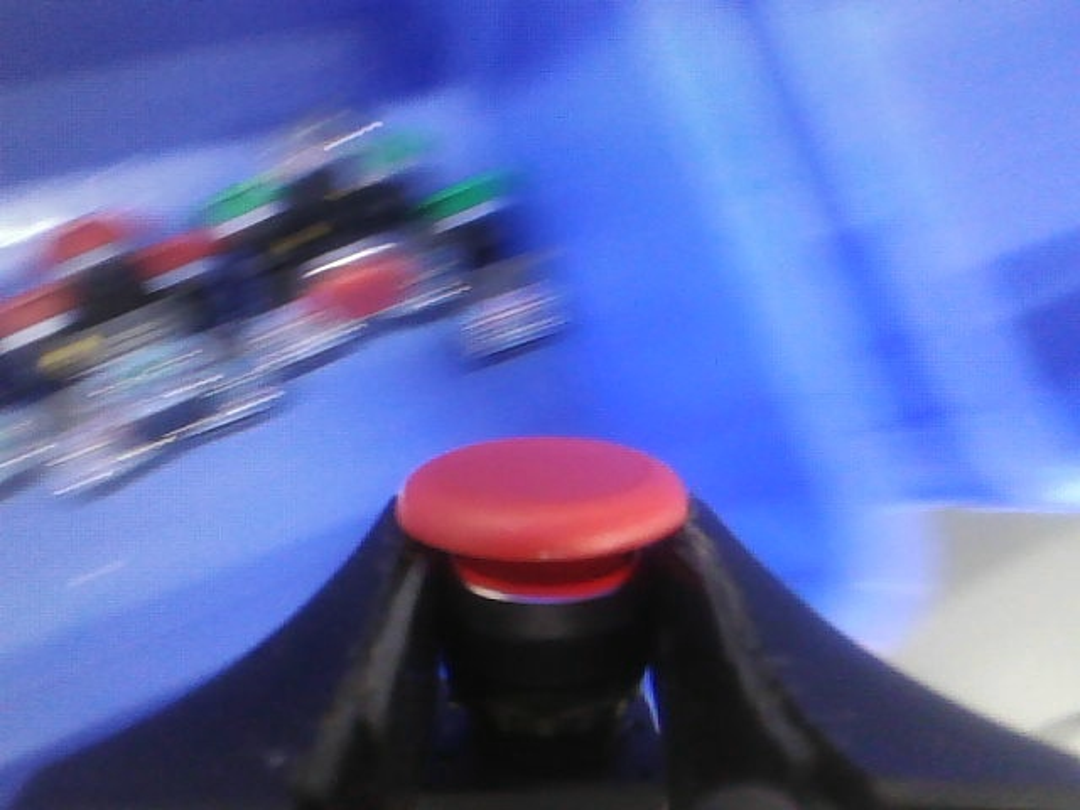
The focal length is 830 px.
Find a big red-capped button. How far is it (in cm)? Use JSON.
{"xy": [542, 518], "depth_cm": 9.9}
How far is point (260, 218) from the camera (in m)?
0.329
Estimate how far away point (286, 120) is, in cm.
38.9
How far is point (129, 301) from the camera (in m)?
0.310
